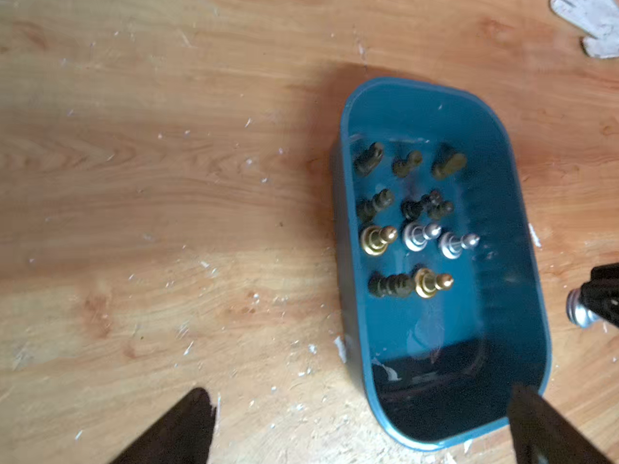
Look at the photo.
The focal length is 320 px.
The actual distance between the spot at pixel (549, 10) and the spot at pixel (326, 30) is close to 385 mm.
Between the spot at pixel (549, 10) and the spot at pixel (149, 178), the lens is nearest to the spot at pixel (149, 178).
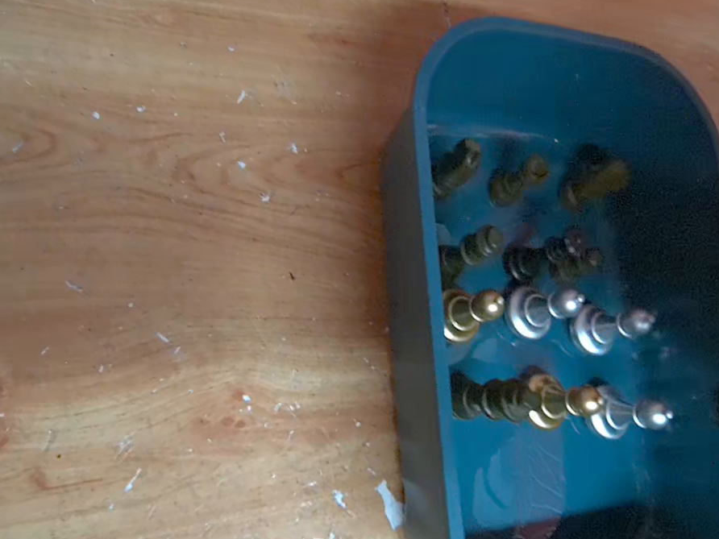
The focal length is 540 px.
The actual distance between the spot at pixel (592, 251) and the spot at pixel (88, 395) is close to 240 mm.
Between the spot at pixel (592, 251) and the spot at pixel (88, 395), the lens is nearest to the spot at pixel (88, 395).
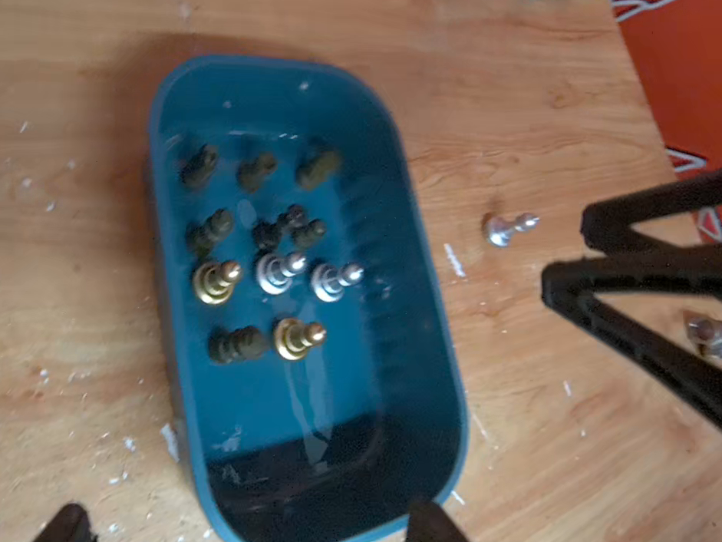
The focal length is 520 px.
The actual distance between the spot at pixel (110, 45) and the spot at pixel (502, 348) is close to 352 mm.
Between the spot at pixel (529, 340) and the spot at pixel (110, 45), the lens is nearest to the spot at pixel (110, 45).
